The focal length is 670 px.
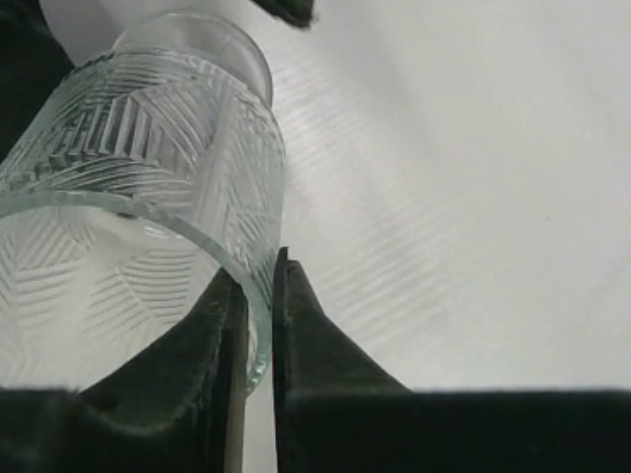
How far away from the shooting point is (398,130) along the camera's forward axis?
0.282 meters

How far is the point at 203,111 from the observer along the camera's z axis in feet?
0.479

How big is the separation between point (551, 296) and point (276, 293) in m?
0.191

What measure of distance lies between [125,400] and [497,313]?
22.7cm

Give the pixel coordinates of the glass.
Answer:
[126,211]

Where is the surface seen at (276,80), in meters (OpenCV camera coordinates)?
(-0.017, -0.066, 0.280)

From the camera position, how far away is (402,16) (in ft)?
0.934

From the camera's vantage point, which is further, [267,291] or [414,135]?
[414,135]

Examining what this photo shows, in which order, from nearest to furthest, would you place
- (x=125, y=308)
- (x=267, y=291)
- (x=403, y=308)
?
1. (x=267, y=291)
2. (x=125, y=308)
3. (x=403, y=308)

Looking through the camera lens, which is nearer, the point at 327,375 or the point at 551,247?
the point at 327,375

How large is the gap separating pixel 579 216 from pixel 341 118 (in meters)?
0.109

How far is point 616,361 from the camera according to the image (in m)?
0.284

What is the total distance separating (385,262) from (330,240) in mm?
24

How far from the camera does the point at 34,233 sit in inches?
5.98

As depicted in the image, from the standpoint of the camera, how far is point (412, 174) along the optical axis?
282 millimetres

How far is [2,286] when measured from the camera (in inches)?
5.70

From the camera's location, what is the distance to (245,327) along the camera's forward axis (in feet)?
0.347

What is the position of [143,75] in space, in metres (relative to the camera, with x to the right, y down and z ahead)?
(-0.039, -0.036, 0.147)
